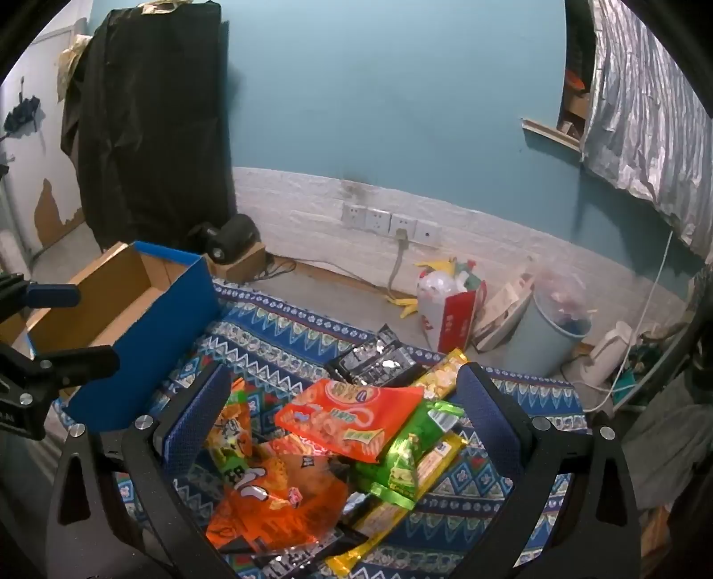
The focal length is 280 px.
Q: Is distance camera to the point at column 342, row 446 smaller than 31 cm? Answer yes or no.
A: Yes
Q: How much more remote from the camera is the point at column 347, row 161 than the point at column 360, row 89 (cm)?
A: 15.8 cm
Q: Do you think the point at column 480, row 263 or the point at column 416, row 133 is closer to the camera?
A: The point at column 416, row 133
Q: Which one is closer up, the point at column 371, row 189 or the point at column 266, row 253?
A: The point at column 371, row 189
